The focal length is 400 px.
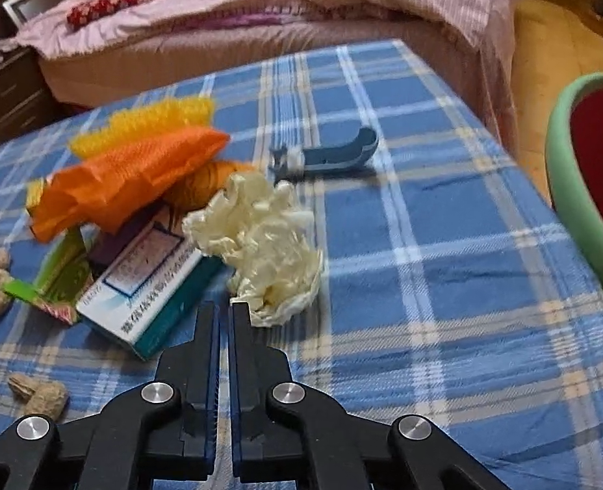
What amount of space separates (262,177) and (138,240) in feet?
0.291

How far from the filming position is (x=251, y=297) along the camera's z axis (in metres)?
0.173

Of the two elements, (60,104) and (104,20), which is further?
(60,104)

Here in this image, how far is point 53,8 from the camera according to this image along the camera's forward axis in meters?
1.523

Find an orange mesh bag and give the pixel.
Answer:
[131, 173]

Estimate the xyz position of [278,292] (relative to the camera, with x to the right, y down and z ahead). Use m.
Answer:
(-0.010, 0.021, 0.178)

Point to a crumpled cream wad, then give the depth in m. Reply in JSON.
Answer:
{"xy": [261, 245], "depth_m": 0.175}

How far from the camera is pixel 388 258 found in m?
0.204

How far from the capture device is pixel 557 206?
0.658ft

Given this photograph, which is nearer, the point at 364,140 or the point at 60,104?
the point at 364,140

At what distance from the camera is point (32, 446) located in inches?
2.19

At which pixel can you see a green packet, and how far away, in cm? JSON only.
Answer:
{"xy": [59, 277], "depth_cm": 22.5}

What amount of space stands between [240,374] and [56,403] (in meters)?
0.133

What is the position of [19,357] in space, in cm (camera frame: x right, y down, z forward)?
(-16.5, 7.3, 19.2)

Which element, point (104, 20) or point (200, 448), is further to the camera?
point (104, 20)

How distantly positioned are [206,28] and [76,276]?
0.976 meters

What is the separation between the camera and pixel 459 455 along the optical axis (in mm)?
65

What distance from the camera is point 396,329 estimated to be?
0.175 meters

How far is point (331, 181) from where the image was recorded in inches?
10.02

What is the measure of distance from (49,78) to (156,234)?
1802mm

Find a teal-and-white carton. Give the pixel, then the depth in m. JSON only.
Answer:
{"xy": [151, 284], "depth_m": 0.194}
